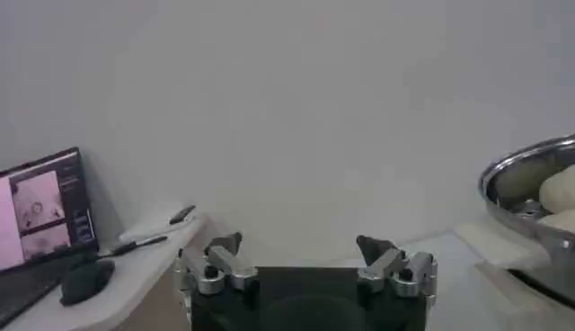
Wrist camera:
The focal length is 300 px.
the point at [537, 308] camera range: 0.28 meters
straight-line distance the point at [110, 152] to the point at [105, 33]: 0.27 meters
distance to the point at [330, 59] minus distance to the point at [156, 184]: -0.10 meters
